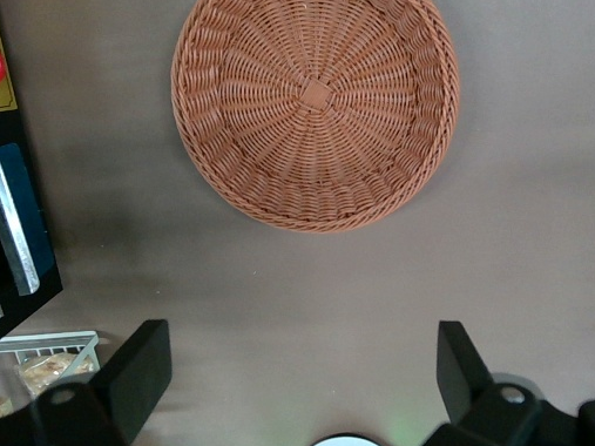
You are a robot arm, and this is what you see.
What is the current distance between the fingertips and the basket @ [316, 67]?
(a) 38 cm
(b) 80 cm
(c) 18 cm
a
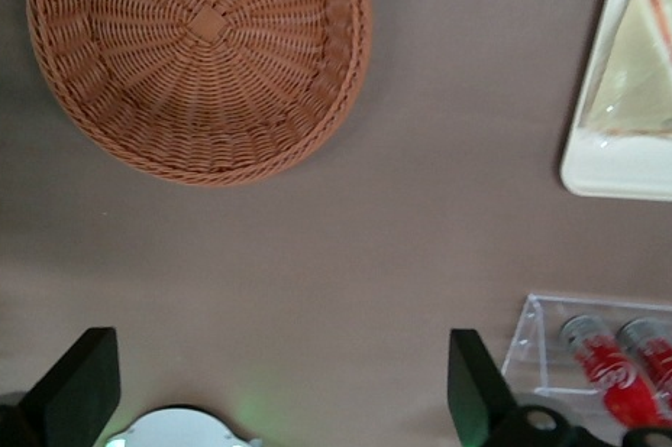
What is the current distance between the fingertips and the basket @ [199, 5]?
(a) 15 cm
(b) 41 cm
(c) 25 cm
b
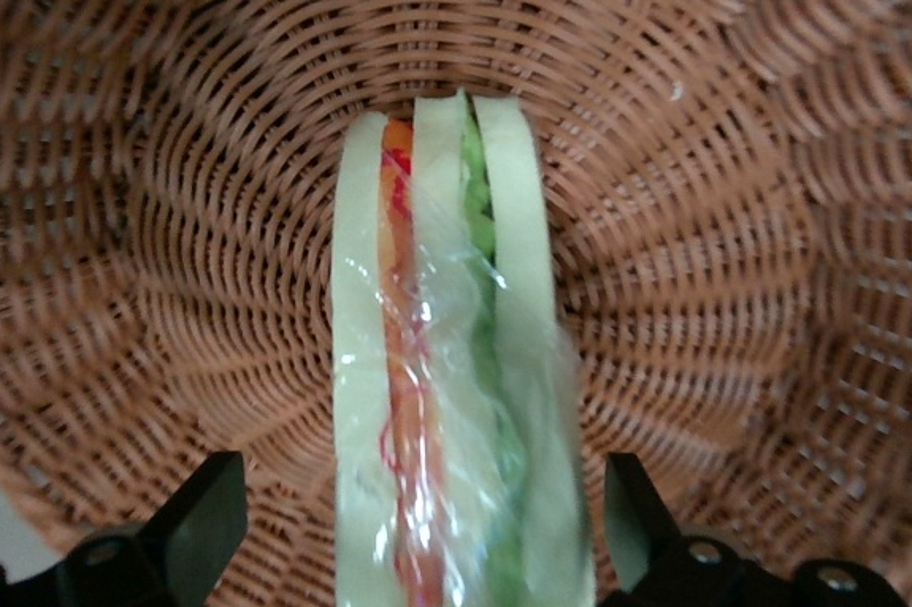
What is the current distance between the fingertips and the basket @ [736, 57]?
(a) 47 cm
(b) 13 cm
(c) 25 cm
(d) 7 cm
b
